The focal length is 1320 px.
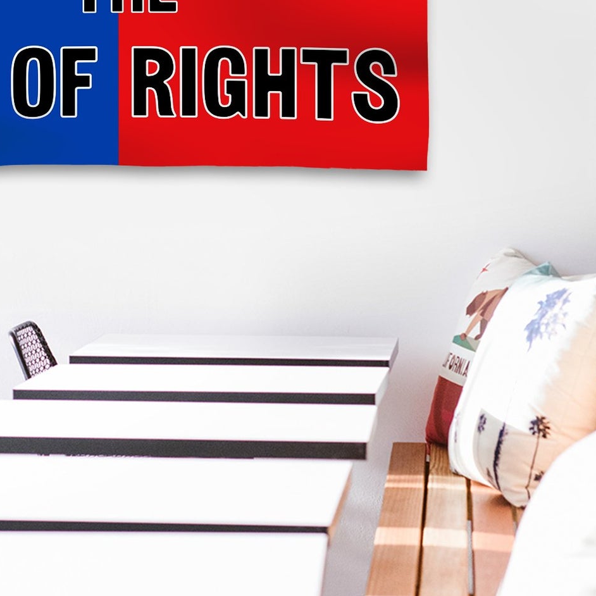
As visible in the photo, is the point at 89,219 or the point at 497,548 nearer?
the point at 497,548

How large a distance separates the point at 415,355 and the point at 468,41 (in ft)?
3.35

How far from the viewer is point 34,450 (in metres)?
2.72

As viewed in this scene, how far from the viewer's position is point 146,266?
4368 mm

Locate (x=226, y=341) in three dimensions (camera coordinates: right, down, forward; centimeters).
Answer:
(-23, 14, 413)

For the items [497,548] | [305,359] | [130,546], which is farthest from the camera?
[305,359]

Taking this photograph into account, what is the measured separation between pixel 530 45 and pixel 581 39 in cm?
16

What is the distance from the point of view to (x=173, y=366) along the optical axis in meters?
3.74

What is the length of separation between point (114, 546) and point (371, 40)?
102 inches

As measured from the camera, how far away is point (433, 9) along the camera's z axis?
423 centimetres

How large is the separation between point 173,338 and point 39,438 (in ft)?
5.07

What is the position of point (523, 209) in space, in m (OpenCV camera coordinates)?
(0.72, -0.28, 4.26)

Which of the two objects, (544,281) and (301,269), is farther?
(301,269)

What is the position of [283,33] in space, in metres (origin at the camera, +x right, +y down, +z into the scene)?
(-0.05, -0.85, 4.23)

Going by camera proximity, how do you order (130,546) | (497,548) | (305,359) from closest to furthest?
1. (130,546)
2. (497,548)
3. (305,359)

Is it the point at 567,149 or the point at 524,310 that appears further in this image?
the point at 567,149

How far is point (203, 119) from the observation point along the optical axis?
14.0ft

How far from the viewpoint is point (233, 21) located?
4240mm

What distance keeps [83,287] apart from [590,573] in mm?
3057

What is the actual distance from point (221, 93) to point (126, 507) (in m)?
2.28

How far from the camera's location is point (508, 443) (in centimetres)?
316

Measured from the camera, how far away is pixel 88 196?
435 centimetres

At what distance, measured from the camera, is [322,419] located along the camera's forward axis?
3.00m
